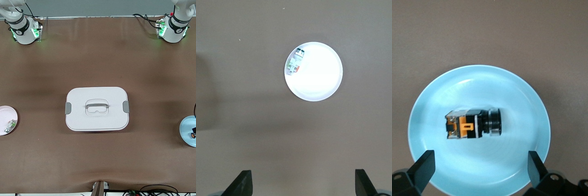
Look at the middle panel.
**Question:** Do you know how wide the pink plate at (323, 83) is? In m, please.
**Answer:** approx. 0.184 meters

